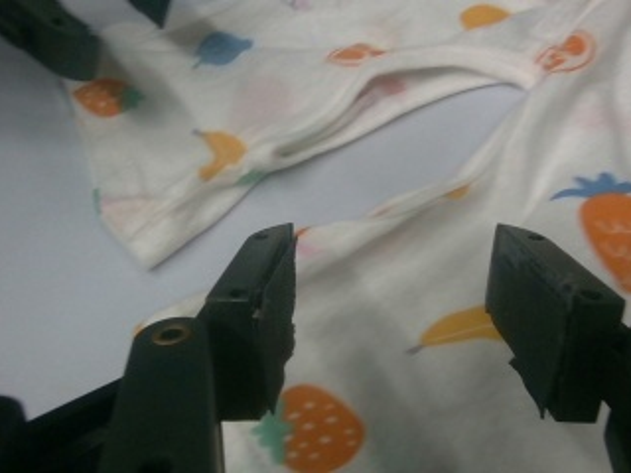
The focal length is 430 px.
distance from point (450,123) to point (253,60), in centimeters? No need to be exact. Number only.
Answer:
10
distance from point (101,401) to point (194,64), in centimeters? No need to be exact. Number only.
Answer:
19
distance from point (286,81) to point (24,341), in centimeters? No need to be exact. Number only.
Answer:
14
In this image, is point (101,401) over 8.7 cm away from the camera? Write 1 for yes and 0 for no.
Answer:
0
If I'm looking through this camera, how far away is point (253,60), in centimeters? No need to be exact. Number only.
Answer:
21
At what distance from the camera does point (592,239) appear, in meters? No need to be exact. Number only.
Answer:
0.13
